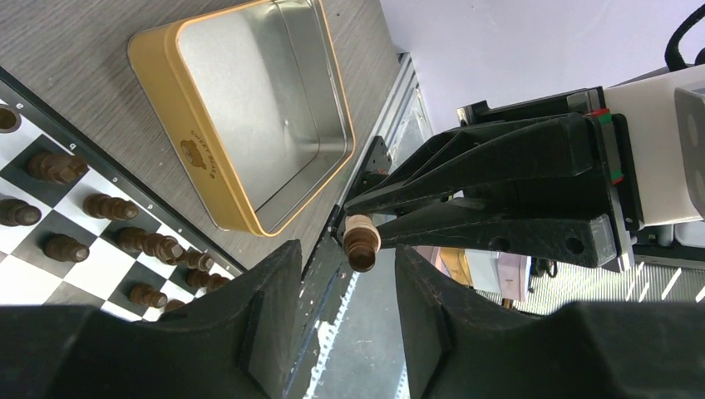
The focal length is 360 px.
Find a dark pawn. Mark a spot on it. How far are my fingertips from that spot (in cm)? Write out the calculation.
Where the fingertips would meet: at (344, 244), depth ≈ 14.9 cm
Dark pawn: at (65, 249), depth ≈ 20.7 cm
Ahead = object depth − fingertip depth = 20.7 − 14.9 = 5.8 cm
Right of the fingertips ≈ -16.4 cm
Down from the fingertips ≈ 1.0 cm
Total distance = √(ahead² + right² + down²) = √(5.8² + (-16.4)² + 1.0²) = 17.4 cm
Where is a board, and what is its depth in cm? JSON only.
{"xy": [42, 282], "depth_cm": 21.2}
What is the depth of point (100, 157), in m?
0.23
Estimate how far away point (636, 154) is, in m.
0.14
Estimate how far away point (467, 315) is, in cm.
6.9
